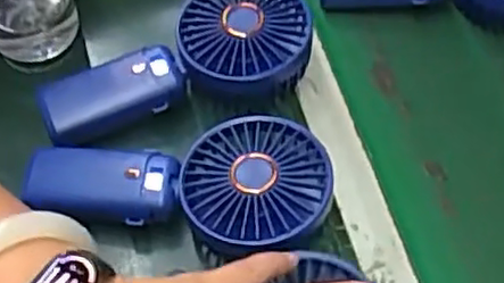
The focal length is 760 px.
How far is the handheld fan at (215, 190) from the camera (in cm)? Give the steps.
Edges: (28, 203), (333, 166)
Actual span ≈ 18.6 cm
Span in pixels = √((333 - 28)² + (203 - 166)²) = 307 px
Depth = focal length · actual span / span in pixels = 760 · 18.6 / 307 = 46.0 cm
